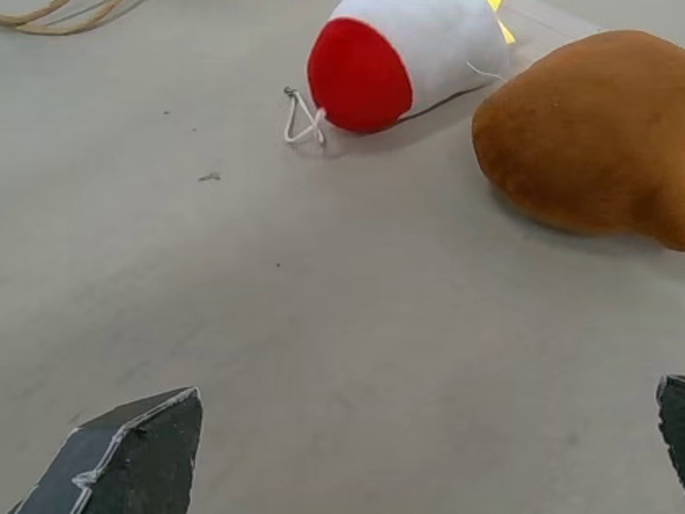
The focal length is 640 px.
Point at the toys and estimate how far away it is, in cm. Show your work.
Pixel: (607, 130)
Opposite edges: (563, 230), (671, 42)
Apparent size = sqrt((671 - 563)**2 + (230 - 42)**2) = 217 px
Real size ~ 7.7 cm
Depth = focal length * real size / apparent size = 640 * 7.7 / 217 = 22.7 cm
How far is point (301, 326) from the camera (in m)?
0.205
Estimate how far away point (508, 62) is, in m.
0.303
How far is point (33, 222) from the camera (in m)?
0.235
